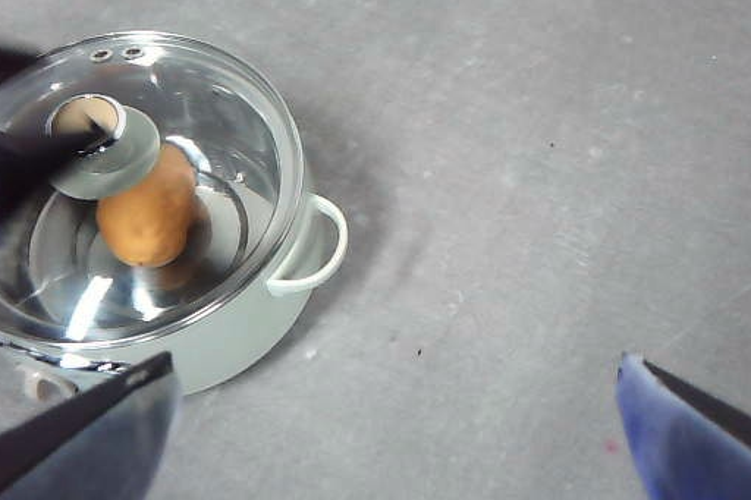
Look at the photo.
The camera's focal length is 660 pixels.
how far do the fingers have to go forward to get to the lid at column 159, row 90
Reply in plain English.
The lid at column 159, row 90 is 38.0cm ahead.
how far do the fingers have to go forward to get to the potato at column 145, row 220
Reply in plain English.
The potato at column 145, row 220 is 31.6cm ahead.
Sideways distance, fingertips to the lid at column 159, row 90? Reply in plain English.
Around 17.6cm to the left.
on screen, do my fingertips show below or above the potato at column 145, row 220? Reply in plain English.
The fingertips appear below the potato at column 145, row 220 in the image.
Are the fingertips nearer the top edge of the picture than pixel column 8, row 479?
Yes.
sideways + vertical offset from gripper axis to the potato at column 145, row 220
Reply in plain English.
Shift 17.4cm to the left and 8.0cm down.
